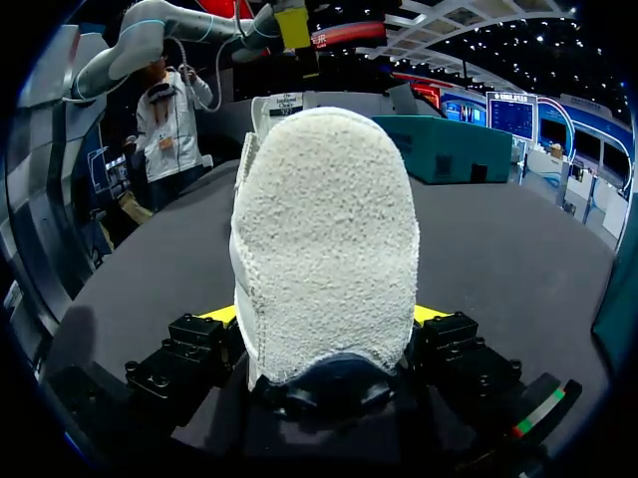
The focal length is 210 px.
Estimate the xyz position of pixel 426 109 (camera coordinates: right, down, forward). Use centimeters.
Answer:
(142.2, -164.0, 226.2)

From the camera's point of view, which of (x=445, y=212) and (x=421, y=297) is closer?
(x=421, y=297)

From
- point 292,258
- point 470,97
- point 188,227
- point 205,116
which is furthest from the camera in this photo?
point 470,97

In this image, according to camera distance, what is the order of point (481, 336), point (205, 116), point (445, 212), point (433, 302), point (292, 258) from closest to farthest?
point (292, 258)
point (481, 336)
point (433, 302)
point (445, 212)
point (205, 116)

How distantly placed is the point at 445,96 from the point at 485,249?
6.652 metres

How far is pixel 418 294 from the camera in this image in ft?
0.503

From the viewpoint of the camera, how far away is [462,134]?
33.7cm

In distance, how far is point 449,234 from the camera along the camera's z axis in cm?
22.5

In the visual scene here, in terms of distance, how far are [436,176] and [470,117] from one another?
702.1 centimetres

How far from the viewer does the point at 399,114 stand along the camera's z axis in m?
0.808

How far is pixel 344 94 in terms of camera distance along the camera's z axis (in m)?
2.166

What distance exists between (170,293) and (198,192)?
1.262 feet

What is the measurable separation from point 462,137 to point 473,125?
4.7cm

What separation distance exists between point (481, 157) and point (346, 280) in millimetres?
511

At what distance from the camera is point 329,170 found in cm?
5.5

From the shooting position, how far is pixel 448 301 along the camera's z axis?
140 mm

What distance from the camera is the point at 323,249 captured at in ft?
0.186

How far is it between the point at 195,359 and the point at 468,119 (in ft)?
24.258

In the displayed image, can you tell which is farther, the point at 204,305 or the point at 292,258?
the point at 204,305

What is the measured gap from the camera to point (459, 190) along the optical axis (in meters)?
0.357

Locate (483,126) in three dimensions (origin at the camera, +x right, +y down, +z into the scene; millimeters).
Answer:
(366, -232, 327)

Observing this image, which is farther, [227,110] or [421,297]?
[227,110]

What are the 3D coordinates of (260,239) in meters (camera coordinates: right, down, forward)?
(-0.017, 0.003, 0.059)
